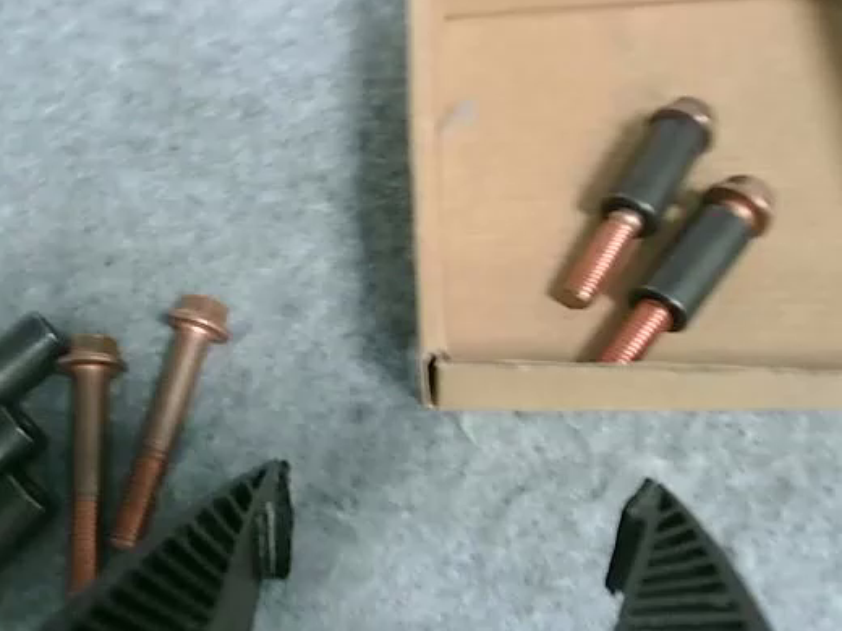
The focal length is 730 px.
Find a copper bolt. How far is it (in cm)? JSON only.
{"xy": [199, 314], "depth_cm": 21.4}
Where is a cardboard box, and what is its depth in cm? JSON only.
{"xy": [544, 59], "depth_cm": 25.6}
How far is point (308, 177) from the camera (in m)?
0.249
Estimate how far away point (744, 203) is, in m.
0.208
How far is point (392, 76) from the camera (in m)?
0.263
